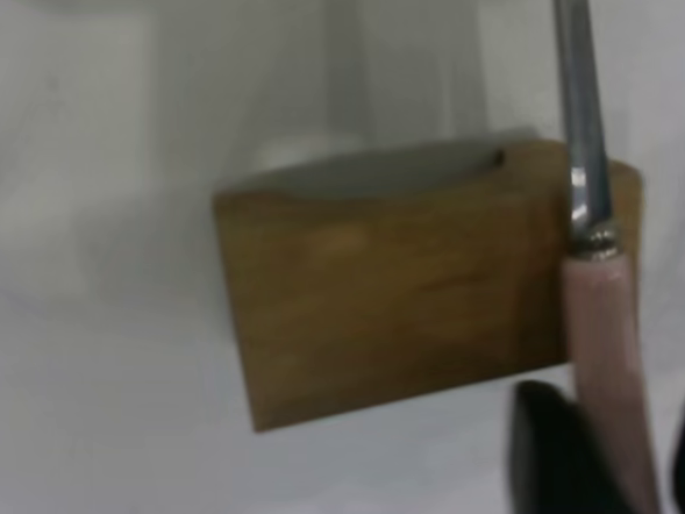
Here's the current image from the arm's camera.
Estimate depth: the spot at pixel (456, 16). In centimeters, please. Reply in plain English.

Looking through the camera, the spot at pixel (456, 16) is about 13.5 centimeters away.

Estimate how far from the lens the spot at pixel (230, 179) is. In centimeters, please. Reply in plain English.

The range from the camera to the spot at pixel (230, 179) is 13.5 centimeters.

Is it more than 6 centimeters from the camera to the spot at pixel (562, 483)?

Yes

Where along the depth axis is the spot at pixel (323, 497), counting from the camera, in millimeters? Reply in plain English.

The distance from the camera to the spot at pixel (323, 497) is 161 millimeters.

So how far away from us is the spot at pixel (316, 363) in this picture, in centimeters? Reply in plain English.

The spot at pixel (316, 363) appears at a camera distance of 11.1 centimeters.

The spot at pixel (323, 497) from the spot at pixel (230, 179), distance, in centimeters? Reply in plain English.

The spot at pixel (230, 179) lies at a distance from the spot at pixel (323, 497) of about 7.6 centimeters.

